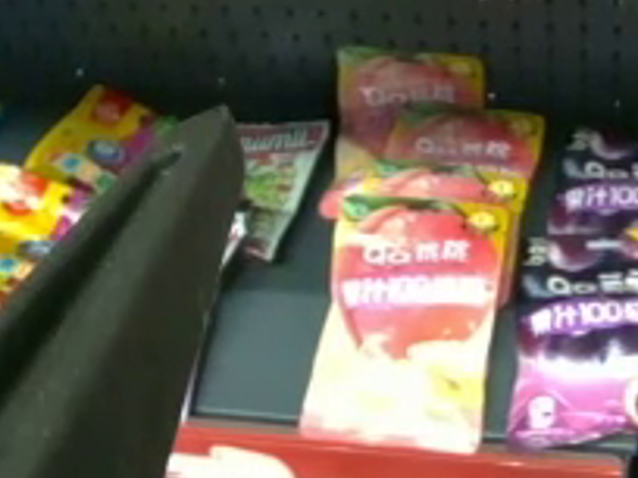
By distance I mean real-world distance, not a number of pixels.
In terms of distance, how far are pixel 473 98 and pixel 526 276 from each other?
0.171m

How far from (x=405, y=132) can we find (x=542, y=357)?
0.721ft

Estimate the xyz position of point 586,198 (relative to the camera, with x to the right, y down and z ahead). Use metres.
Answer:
(0.185, -0.028, 0.703)

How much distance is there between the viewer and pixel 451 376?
0.634 m

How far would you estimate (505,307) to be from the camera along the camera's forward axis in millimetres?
671

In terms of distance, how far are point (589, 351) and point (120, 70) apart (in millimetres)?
464

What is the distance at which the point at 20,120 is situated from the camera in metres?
0.921

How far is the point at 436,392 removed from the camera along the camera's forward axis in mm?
632

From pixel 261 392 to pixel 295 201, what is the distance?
0.504 feet

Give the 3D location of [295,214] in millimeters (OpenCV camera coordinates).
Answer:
(-13, -18, 765)

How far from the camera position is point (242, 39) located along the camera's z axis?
32.68 inches

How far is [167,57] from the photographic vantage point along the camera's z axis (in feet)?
2.840

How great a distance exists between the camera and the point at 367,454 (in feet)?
2.076

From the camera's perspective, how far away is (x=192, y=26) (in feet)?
2.743

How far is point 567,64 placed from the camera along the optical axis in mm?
754

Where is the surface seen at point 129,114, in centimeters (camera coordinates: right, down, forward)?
(-14.1, -9.9, 86.6)
